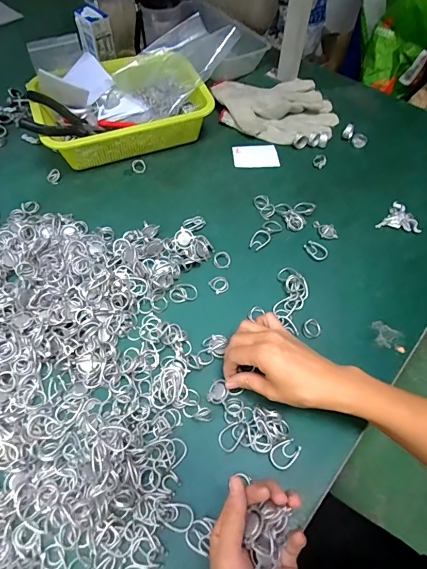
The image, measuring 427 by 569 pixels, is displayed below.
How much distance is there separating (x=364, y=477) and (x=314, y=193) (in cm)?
81.8

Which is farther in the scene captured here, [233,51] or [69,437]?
[233,51]

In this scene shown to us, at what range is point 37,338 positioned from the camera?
1.375 ft

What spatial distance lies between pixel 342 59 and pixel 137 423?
2.062 meters

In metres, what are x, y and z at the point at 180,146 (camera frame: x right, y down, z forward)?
(-0.056, -0.232, 0.638)

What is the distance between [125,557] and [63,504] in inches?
2.90

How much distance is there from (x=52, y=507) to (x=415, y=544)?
0.995 meters

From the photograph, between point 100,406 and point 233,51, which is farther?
point 233,51

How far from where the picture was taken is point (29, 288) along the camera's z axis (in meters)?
0.451

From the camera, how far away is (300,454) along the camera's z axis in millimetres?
383

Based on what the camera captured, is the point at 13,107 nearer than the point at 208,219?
No

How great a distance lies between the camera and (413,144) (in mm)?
655

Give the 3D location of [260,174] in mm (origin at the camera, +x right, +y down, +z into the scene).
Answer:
(76, -178, 614)

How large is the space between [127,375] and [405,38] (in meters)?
1.681

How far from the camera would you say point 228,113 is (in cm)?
67.7

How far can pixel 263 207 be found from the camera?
0.566 m

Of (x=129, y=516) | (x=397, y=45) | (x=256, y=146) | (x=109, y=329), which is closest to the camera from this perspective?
(x=129, y=516)

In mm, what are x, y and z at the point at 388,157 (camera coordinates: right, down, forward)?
(301, -219, 651)

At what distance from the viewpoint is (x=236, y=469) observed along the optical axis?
378 millimetres

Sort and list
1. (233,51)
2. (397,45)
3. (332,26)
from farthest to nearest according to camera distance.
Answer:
(332,26) → (397,45) → (233,51)

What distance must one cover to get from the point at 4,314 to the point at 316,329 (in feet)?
1.215

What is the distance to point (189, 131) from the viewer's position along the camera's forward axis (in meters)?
0.626

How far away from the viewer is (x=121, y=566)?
33.4cm
